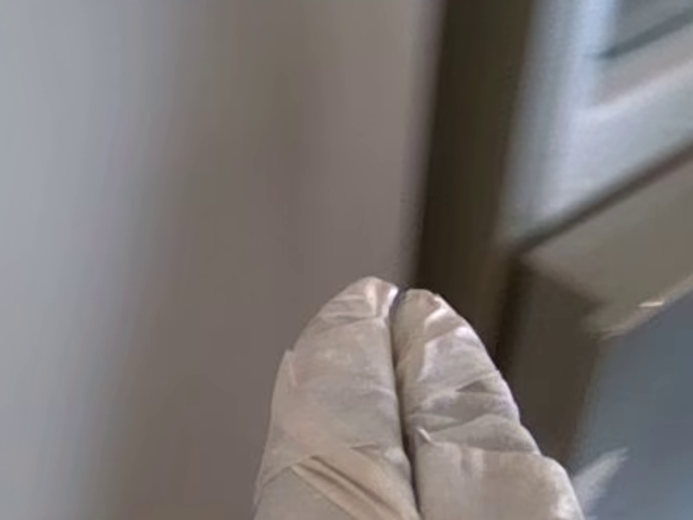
1. camera to pixel (506, 161) distance pls
(a) 0.864 m
(b) 0.216 m
(c) 0.432 m
(d) 1.726 m
(c) 0.432 m
2. Distance from pixel (506, 161) to pixel (604, 185)?
(a) 0.080 m
(b) 0.043 m
(a) 0.080 m
3. depth from camera for pixel (637, 408)
(a) 0.495 m
(b) 0.250 m
(c) 0.126 m
(d) 0.980 m
(a) 0.495 m
4. Let me know the depth of pixel (604, 185).
(a) 0.233 m
(b) 0.490 m
(b) 0.490 m
